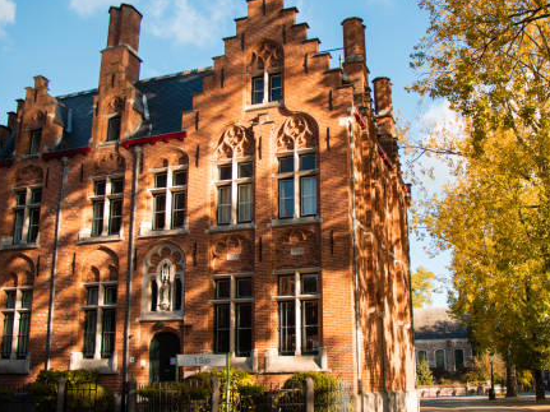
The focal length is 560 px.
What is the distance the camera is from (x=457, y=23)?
52.6 feet

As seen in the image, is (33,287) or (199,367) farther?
(33,287)

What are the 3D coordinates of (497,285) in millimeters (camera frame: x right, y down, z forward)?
(11220, 4002, 27797)

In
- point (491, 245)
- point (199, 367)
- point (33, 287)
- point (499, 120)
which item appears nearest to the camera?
point (499, 120)

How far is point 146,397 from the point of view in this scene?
15915 millimetres

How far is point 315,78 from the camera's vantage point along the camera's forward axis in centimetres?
1917

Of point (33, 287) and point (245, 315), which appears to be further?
point (33, 287)

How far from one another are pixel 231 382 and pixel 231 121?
921 cm

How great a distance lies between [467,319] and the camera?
42055mm

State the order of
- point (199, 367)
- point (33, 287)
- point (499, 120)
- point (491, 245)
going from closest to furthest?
point (499, 120) → point (199, 367) → point (33, 287) → point (491, 245)

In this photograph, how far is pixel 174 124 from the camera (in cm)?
2215

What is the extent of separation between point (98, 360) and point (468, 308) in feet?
72.5

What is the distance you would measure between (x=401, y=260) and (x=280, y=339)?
10.3 metres

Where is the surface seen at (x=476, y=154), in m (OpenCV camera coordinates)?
(5.75, -1.46, 15.70)

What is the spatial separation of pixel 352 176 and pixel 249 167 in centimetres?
393

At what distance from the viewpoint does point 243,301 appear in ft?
60.7

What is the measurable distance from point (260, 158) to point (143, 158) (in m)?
5.05

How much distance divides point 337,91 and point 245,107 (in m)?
3.43

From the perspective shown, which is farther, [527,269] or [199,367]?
[527,269]

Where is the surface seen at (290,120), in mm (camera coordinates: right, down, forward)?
(534, -2930, 19314)

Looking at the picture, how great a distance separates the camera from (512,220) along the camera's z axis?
24.5 m

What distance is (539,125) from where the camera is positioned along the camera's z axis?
19.1 m

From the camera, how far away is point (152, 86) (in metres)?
24.9
